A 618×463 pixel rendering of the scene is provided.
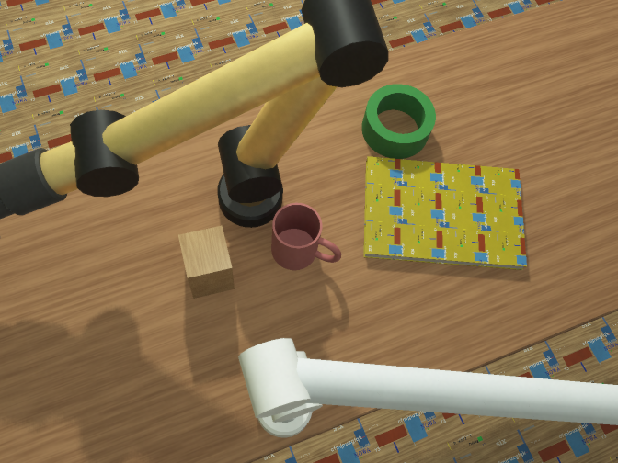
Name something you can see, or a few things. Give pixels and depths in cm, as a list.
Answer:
- book (443, 213): 98.9 cm
- mug (299, 232): 97.2 cm

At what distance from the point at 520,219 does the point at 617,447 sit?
94.4cm

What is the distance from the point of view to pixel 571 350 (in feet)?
5.602

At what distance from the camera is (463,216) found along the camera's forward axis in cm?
99.0

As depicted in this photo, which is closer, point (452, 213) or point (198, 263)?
point (198, 263)

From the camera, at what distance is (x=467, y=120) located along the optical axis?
1.077 m

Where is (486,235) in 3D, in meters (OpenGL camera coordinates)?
(0.267, -0.006, -0.980)

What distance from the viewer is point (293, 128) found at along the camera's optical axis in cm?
77.8

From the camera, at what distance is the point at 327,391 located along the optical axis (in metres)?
0.622

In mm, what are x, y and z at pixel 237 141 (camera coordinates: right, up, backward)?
(-95, 121, -866)

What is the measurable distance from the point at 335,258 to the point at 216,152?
0.266m

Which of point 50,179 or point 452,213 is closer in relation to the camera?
point 50,179

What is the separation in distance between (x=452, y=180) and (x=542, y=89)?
0.260 metres

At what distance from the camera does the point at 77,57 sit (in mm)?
1958

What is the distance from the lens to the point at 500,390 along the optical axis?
0.662 m

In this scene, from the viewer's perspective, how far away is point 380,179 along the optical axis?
1.004 m

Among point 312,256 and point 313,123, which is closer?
point 312,256

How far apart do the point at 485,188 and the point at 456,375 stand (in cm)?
42.7
